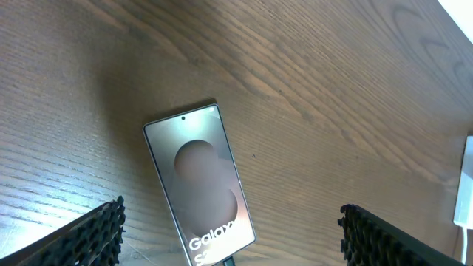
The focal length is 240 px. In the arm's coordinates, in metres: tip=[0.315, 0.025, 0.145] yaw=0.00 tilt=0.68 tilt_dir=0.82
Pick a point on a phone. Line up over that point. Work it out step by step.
Phone: at (186, 137)
Spot straight below the gripper: (160, 171)
Gap right in the image ≈ 0.024 m
Gap up in the image ≈ 0.032 m
Image right, in the arm's axes = (cos(yaw), sin(yaw)) = (cos(0.00), sin(0.00)) = (1.000, 0.000)
Image up, in the arm's axes = (-sin(yaw), cos(yaw)) = (0.000, 1.000)
Move = gap right · image right + gap up · image up = 0.024 · (1.000, 0.000) + 0.032 · (0.000, 1.000) = (0.024, 0.032) m
Goal = tip + move = (0.315, 0.025) + (0.024, 0.032) = (0.339, 0.057) m
Length of the move = √(0.024² + 0.032²) = 0.040 m
Lined up already (within 0.02 m)? 0.040 ≥ 0.02, so no
